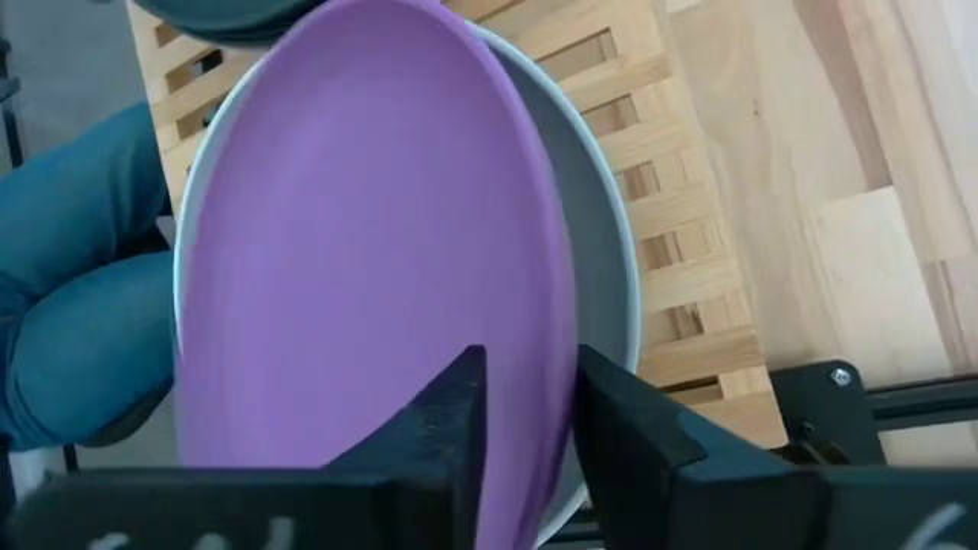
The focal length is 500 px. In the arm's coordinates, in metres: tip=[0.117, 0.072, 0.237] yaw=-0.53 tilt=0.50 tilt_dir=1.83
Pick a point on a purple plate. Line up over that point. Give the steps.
Purple plate: at (382, 252)
Going straight down, the gripper lands at: (633, 302)
Error right in the image ≈ -0.060 m
Error up in the image ≈ 0.027 m
Image right, in the arm's axes = (cos(yaw), sin(yaw)) = (cos(-0.53), sin(-0.53)) = (0.863, -0.506)
Image up, in the arm's axes = (-sin(yaw), cos(yaw)) = (0.506, 0.863)
Move = error right × image right + error up × image up = -0.060 × (0.863, -0.506) + 0.027 × (0.506, 0.863) = (-0.038, 0.054) m
Target = tip + move = (0.117, 0.072) + (-0.038, 0.054) = (0.079, 0.126) m
Length of the move = √((-0.038)² + 0.054²) = 0.066 m
Already lined up (within 0.02 m)? 0.066 ≥ 0.02, so no
